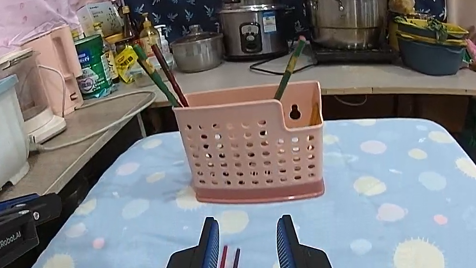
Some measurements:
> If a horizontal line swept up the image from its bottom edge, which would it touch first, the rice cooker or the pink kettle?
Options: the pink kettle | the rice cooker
the pink kettle
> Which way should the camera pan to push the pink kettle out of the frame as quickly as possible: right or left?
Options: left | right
right
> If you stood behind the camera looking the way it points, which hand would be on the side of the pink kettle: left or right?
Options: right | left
left
